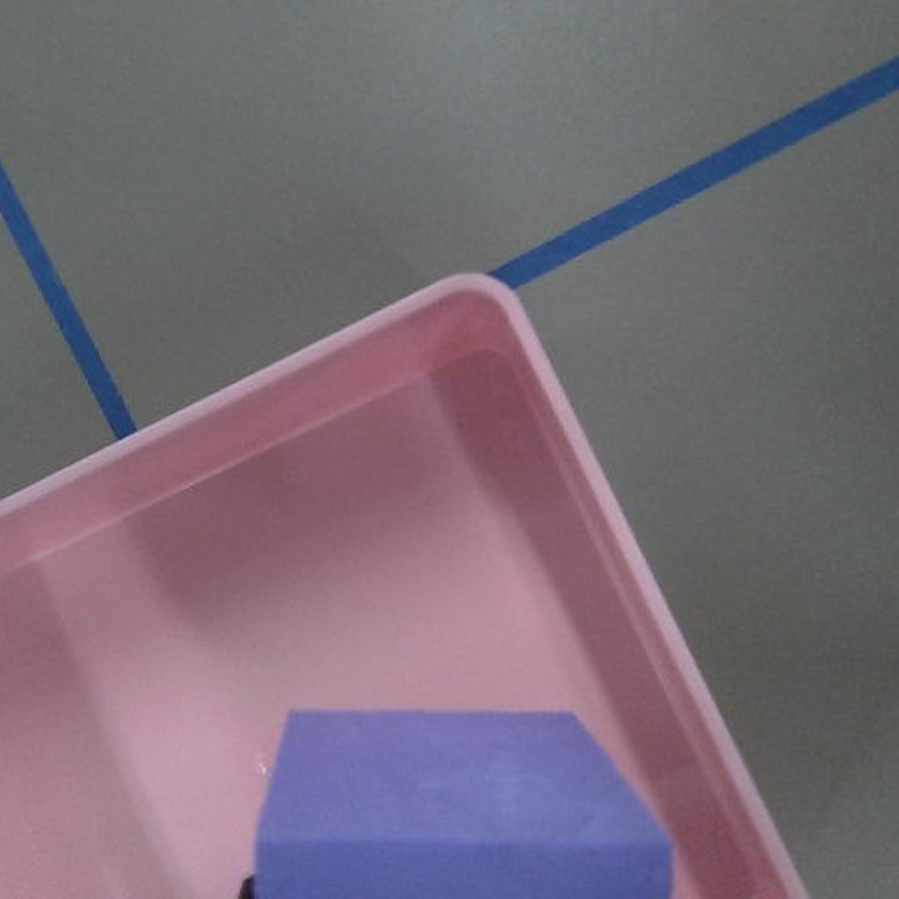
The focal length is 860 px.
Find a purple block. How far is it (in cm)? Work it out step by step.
Position in the image: (459, 804)
Edge pixels: (265, 805), (647, 805)
Span in the image = 647 − 265 = 382 px
Physical span ≈ 5.0 cm
Distance from the camera = focal length × physical span / span in the image = 860 × 5.0 / 382 = 11.3 cm
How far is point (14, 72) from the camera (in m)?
0.325
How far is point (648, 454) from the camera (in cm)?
28.9
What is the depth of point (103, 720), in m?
0.327
